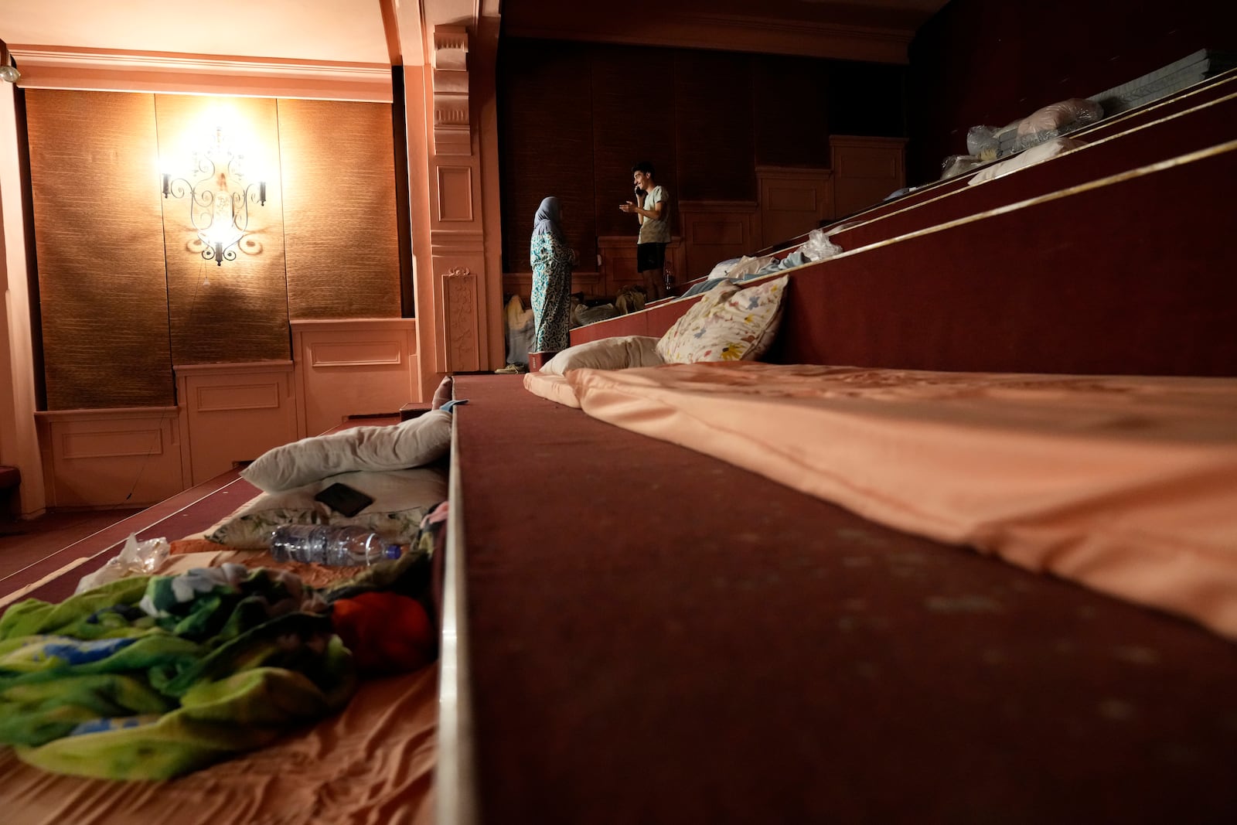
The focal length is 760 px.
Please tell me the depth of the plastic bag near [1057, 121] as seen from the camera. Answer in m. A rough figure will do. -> I'd estimate 3.5 m.
